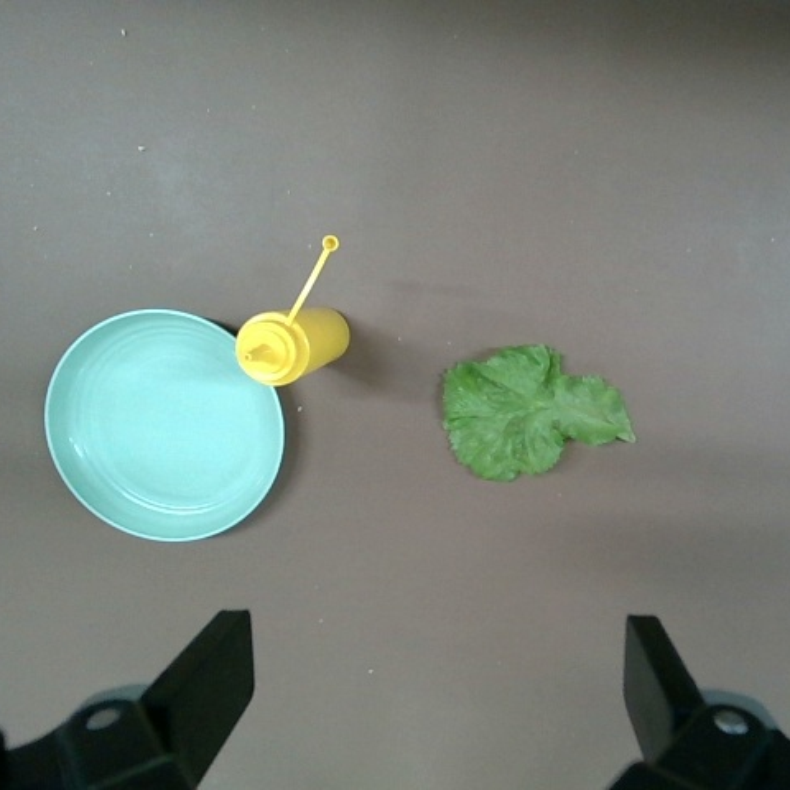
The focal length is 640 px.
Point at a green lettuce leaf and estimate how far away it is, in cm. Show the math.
Location: (532, 412)
Endpoints: (446, 435), (607, 383)
Apparent size = √((607 − 446)² + (435 − 383)²) = 169 px
Actual size ≈ 14.7 cm
Distance from the camera = focal length × actual size ÷ apparent size = 640 × 14.7 ÷ 169 = 55.7 cm
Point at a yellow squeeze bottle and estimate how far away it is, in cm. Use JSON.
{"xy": [293, 344], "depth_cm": 39.6}
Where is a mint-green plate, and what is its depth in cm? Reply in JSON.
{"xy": [162, 425], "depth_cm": 54.8}
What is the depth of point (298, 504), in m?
0.569
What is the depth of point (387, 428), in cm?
55.9
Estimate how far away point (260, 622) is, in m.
0.587
